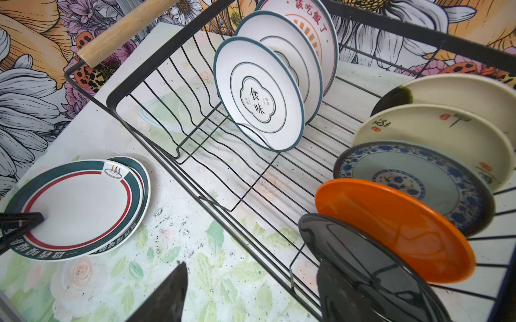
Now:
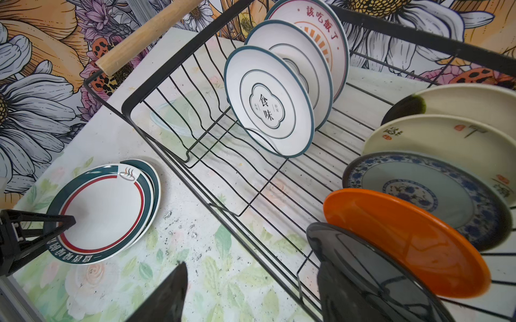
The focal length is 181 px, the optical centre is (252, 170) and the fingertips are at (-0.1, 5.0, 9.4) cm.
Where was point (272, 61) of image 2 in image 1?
[262, 52]
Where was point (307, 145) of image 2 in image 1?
[298, 138]
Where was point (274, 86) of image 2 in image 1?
[265, 79]
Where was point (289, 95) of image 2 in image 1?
[280, 88]
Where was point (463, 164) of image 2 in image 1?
[448, 152]
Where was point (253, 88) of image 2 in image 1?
[243, 81]
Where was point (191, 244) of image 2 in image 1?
[183, 241]
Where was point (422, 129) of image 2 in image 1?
[409, 119]
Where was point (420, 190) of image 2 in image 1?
[408, 180]
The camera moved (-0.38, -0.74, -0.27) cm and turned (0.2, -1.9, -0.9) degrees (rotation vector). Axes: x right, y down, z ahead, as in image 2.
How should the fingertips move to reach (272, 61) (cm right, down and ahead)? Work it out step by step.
Same point in image 1: (262, 52)
Lens distortion: small
Corrected for the turn = (262, 52) rotated by (-0.2, 1.9, 0.9) degrees = (270, 53)
Shift in y = 53 - 61 = -8 px, too small to triangulate
Depth: about 22.6 cm
Right of the camera: about 2.5 cm
Down from the camera: about -12.8 cm
Offset = (right, down, depth) - fingertips = (2.5, -12.8, 22.6) - (-0.1, 5.0, 9.4) = (2.6, -17.8, 13.2) cm
Between the fingers? no
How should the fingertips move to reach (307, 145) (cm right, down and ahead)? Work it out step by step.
Same point in image 1: (298, 138)
Lens distortion: small
Corrected for the turn = (298, 138) rotated by (-0.2, 1.9, 0.9) degrees = (305, 139)
Shift in y = 139 - 145 = -6 px, too small to triangulate
Depth: about 27.2 cm
Right of the camera: about 8.2 cm
Down from the camera: about -3.6 cm
Offset = (right, down, depth) - fingertips = (8.2, -3.6, 27.2) - (-0.1, 5.0, 9.4) = (8.3, -8.6, 17.8) cm
Between the fingers? no
